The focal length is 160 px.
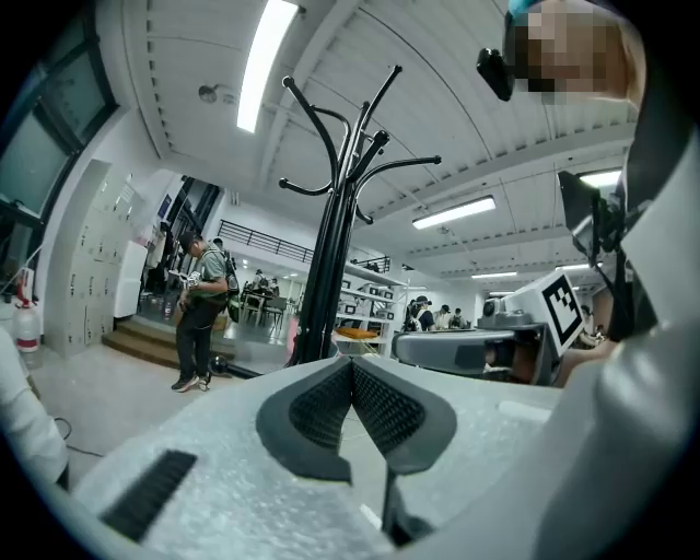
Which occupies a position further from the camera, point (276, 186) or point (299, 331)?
point (276, 186)

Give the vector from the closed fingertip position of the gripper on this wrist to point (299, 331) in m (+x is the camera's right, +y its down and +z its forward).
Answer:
(-0.088, 0.034, 0.132)

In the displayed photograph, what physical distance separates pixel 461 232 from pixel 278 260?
22.060 ft

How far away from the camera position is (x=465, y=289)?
14.455ft

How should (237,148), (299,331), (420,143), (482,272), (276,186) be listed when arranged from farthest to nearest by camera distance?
(482,272), (276,186), (237,148), (420,143), (299,331)

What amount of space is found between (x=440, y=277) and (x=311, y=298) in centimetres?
514.9

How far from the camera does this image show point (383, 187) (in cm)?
223.7

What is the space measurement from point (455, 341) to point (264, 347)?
3.354m

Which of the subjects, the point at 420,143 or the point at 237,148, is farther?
the point at 237,148

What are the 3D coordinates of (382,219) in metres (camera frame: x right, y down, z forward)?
(0.549, -0.985, 2.755)

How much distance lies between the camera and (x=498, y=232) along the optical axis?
2482 mm

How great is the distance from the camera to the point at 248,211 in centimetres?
645.7

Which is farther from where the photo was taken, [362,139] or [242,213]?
[242,213]

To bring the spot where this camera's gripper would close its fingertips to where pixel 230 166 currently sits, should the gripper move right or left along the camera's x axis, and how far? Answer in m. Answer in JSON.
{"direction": "left", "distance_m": 1.887}

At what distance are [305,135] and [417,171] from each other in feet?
4.635

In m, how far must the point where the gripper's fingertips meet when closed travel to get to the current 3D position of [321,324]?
0.155

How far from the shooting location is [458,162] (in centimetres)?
148.0

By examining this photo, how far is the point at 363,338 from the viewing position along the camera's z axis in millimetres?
2645

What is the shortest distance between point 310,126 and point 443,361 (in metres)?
2.188

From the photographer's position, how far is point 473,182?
151.0cm

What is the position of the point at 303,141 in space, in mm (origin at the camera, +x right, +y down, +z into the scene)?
(-562, -1608, 1615)

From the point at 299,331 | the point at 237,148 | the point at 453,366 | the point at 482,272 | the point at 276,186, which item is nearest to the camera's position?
the point at 453,366

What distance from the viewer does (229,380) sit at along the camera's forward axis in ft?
5.039

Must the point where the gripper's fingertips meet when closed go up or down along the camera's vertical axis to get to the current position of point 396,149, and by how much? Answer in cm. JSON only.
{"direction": "up", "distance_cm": 148.1}

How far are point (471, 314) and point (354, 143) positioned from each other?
5.389 m

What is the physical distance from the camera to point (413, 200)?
2.198 metres

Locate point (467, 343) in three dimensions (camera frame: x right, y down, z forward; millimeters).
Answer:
(87, 51, 103)
